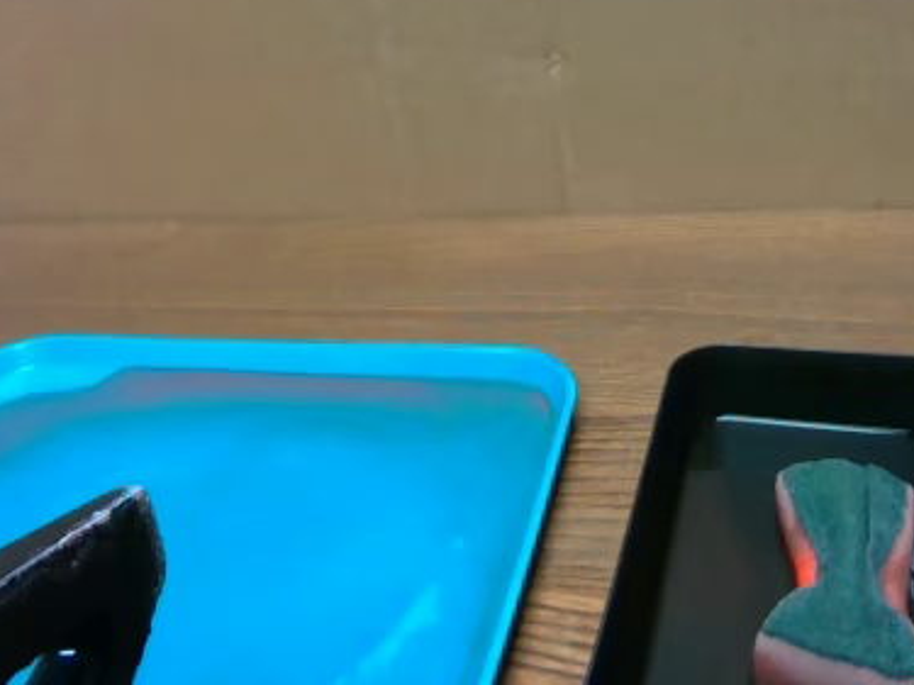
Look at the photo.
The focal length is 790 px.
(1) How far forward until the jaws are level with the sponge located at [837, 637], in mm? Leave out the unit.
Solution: 105
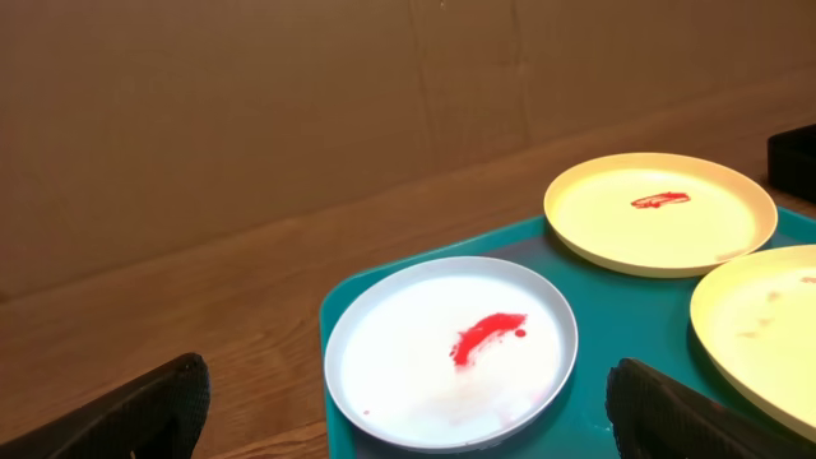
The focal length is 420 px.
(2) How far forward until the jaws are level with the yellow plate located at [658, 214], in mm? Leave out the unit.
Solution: 288
